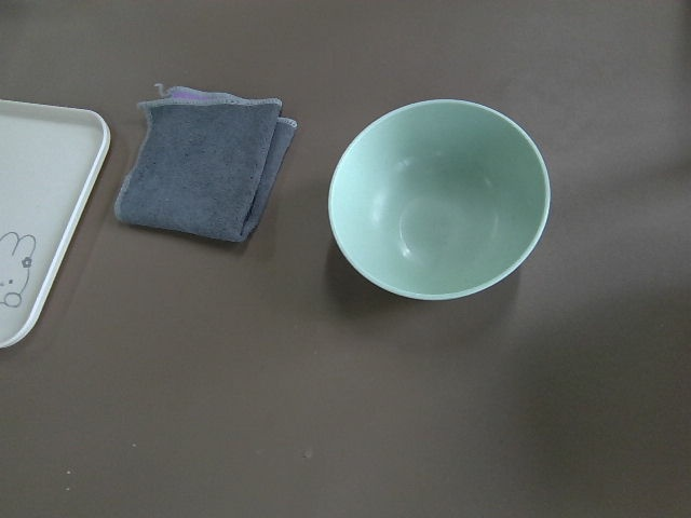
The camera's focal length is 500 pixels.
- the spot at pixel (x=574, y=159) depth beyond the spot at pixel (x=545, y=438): 5.0 cm.
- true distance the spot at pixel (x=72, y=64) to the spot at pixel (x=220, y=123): 19.9 cm.
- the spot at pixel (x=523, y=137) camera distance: 30.7 cm.
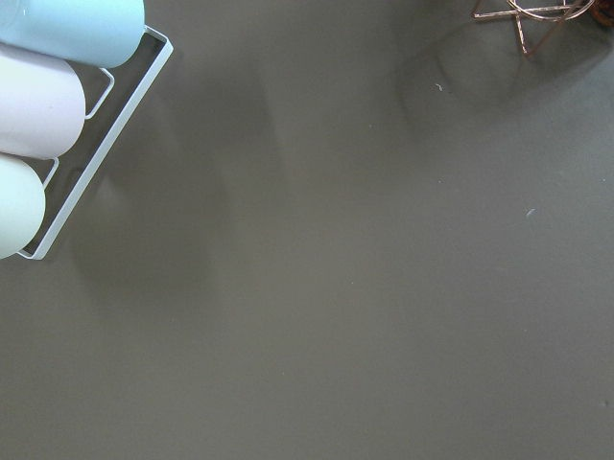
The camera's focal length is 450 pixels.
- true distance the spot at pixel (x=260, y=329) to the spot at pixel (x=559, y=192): 28.3 cm.
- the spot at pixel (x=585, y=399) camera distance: 36.6 cm.
